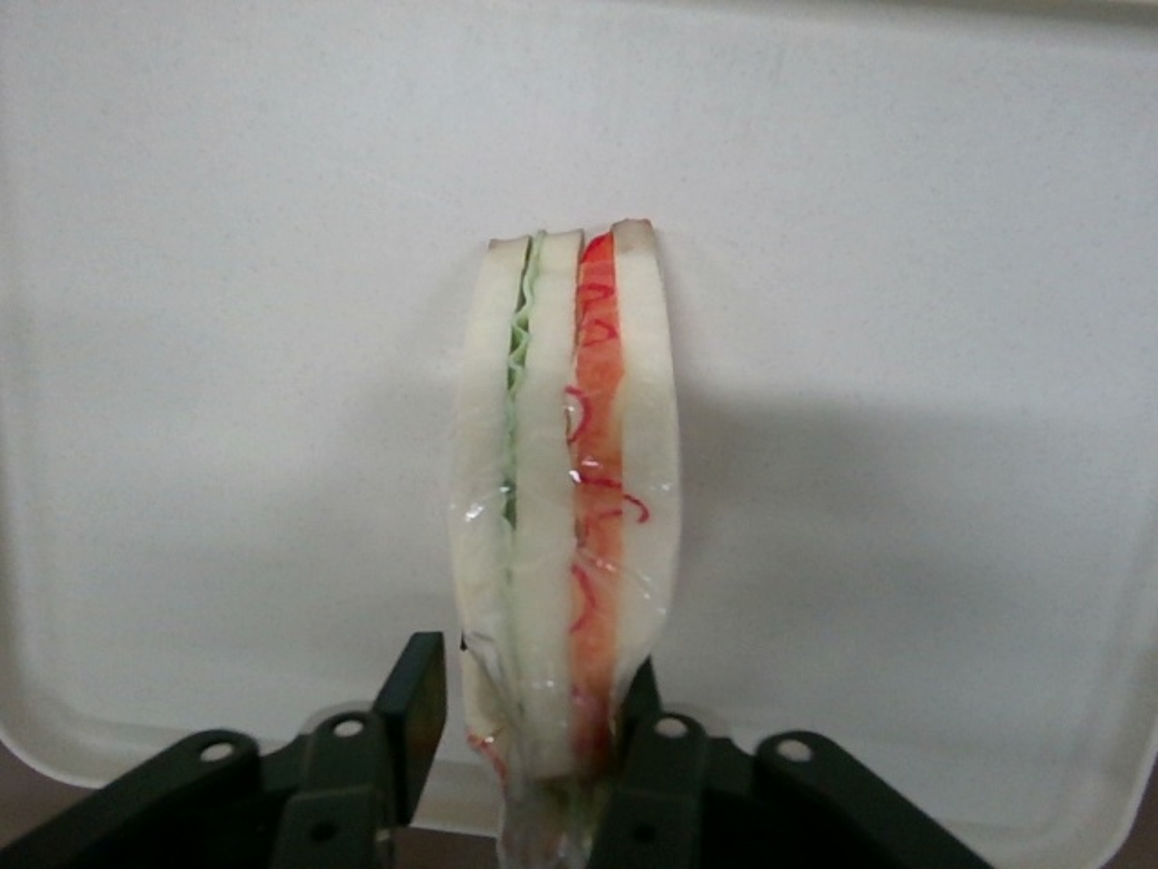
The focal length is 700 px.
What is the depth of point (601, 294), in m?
0.176
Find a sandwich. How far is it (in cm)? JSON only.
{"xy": [565, 489], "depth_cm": 14.7}
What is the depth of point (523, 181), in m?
0.195
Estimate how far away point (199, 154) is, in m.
0.197
